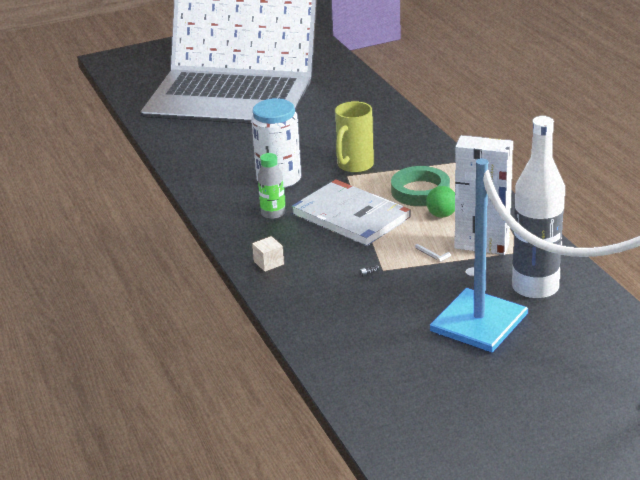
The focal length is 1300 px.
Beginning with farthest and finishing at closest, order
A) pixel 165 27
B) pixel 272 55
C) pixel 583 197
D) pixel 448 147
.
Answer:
pixel 165 27 → pixel 583 197 → pixel 272 55 → pixel 448 147

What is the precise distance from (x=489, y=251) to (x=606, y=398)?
0.416 m

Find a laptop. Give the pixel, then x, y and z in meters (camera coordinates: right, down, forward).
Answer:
[235,58], at (-0.186, -0.399, 2.855)

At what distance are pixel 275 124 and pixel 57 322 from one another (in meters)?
1.359

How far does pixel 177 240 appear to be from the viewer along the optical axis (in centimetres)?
381.6

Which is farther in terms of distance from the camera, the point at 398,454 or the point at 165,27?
the point at 165,27

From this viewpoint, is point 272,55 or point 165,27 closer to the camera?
point 272,55

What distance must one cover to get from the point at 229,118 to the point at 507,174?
751 mm

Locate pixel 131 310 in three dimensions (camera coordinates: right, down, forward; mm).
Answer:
(-512, 191, 3523)

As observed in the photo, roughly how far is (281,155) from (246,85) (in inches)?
17.56

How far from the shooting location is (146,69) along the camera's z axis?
9.591 feet

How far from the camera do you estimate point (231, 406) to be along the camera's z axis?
315.8 centimetres

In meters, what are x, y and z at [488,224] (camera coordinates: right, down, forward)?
(0.284, -0.026, 2.187)

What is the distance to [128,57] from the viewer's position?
2.984 metres

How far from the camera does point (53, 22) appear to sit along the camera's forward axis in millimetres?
5277

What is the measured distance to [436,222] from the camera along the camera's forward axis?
2.309 metres

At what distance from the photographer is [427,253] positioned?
221.7cm

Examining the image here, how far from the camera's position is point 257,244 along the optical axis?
2206 millimetres
